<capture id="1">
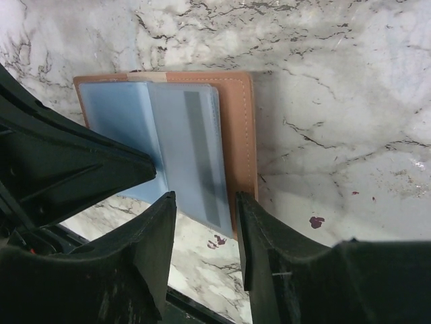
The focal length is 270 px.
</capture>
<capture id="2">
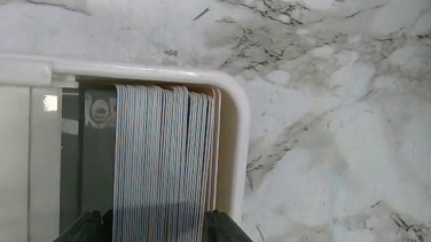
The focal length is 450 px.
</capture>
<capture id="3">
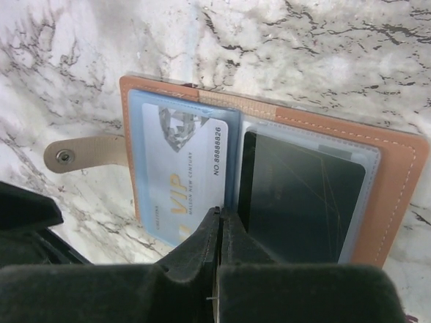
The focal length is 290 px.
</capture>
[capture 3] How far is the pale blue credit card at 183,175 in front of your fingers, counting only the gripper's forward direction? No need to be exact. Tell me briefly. 2 cm in the pointing direction.
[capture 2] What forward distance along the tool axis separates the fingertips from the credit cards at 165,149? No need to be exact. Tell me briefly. About 2 cm, forward only.
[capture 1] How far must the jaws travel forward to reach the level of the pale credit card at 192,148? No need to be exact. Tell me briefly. 3 cm along the approach axis.
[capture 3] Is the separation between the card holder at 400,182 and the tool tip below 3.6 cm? no
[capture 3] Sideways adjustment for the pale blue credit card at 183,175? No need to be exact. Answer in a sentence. I'd say 2 cm to the left.
